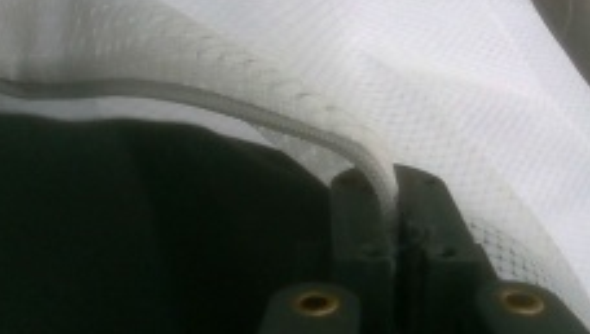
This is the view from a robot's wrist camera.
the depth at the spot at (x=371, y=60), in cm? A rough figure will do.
32

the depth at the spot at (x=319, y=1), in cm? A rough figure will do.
33

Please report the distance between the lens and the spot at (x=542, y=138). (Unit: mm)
353

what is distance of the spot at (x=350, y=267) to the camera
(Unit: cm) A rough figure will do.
8

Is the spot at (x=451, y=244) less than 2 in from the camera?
no

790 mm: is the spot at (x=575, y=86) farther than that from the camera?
no

